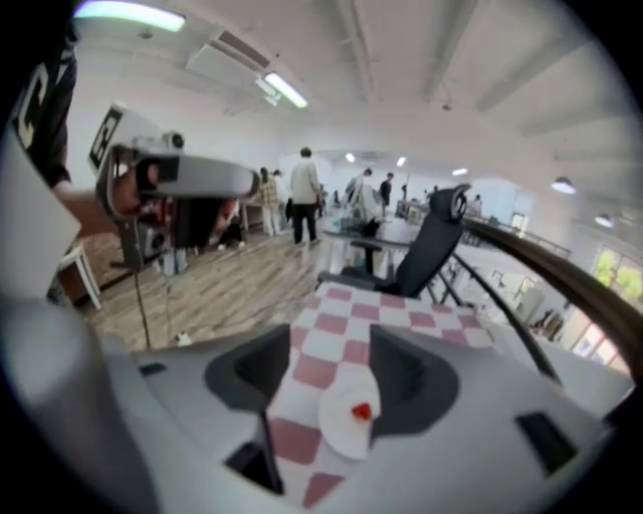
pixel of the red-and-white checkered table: <346, 307>
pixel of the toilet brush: not found
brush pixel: no brush visible
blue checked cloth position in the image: no blue checked cloth in this image
